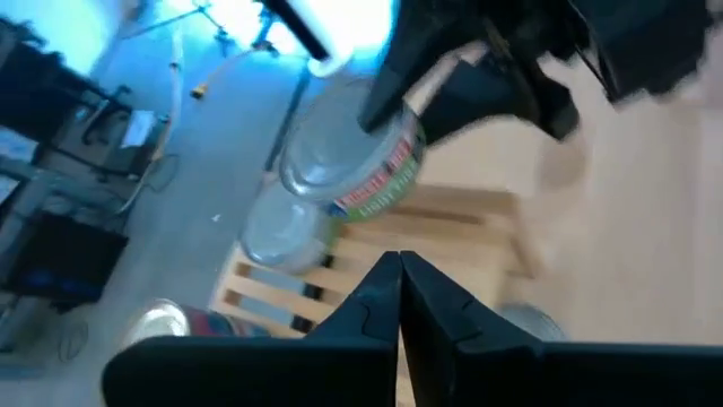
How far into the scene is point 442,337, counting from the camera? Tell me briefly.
Seen from the camera, point 442,337 lies at a depth of 2.5 inches.
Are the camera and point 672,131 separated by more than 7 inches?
yes
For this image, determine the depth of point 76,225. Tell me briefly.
The estimated depth of point 76,225 from the camera is 86.2 inches.
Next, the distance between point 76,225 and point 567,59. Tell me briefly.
Point 76,225 and point 567,59 sit about 107.7 inches from each other.
